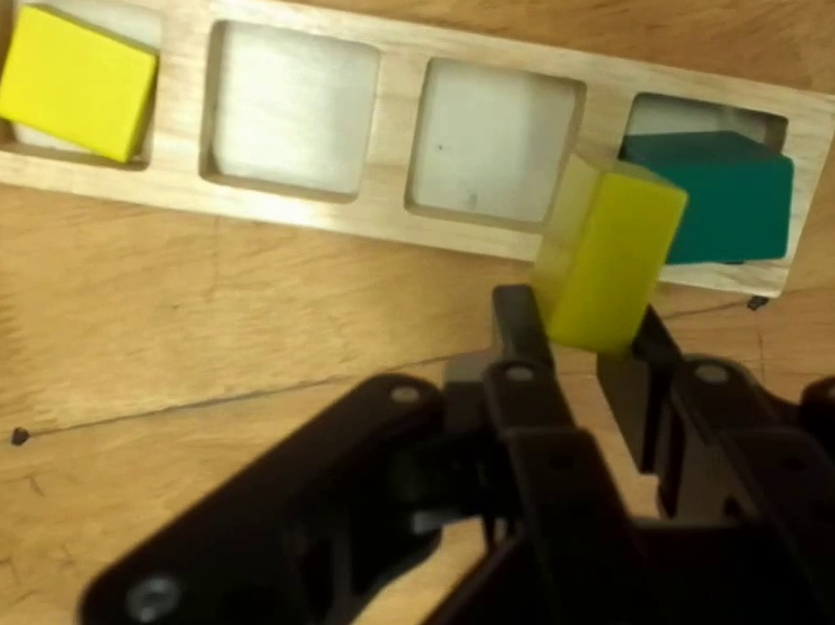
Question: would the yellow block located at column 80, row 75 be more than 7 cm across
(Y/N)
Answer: N

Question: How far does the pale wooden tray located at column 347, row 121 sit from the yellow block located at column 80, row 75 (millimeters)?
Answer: 63 mm

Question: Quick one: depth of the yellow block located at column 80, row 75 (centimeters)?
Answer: 18.8 cm

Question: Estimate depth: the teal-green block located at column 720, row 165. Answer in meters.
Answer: 0.173 m

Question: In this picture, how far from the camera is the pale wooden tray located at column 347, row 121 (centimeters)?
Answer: 20.1 cm

